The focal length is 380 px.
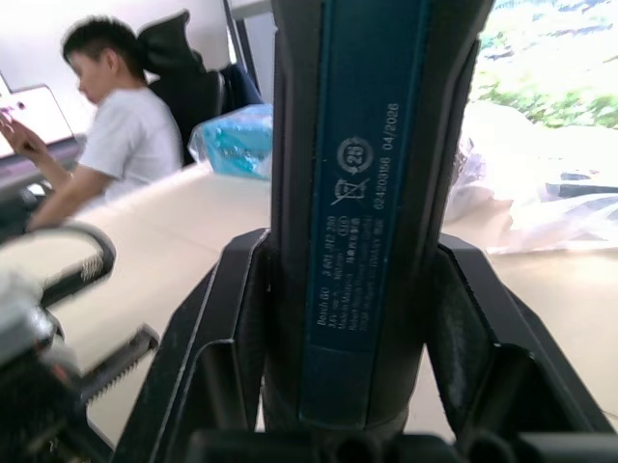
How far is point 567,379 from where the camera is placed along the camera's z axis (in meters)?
0.055

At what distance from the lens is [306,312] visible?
71 millimetres

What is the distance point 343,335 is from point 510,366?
2.9 centimetres

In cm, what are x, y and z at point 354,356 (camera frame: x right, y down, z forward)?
(0.9, 2.5, 7.4)

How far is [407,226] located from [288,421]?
54mm

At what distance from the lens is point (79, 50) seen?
107.1 cm

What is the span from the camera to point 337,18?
5.6 centimetres

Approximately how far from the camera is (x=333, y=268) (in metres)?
0.067

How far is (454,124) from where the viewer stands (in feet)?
0.201

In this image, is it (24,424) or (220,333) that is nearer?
(220,333)

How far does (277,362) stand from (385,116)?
0.054 meters

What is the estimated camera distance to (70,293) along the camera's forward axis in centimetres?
15.4

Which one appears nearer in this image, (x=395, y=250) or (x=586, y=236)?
(x=395, y=250)

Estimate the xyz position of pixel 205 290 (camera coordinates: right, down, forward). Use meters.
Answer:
(-0.018, 0.011, 0.066)

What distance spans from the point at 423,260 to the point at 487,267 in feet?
0.039

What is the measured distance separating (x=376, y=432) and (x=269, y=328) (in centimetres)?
3.4

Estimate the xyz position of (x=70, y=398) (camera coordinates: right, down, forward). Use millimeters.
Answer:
(-98, 71, 154)

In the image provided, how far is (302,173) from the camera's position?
63 mm

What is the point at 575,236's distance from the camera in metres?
0.321

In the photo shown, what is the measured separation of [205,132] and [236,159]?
0.288ft

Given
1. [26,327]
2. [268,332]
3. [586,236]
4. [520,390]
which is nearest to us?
[520,390]

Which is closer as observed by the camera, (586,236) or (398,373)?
(398,373)

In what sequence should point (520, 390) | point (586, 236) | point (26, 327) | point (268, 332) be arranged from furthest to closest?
point (586, 236), point (26, 327), point (268, 332), point (520, 390)
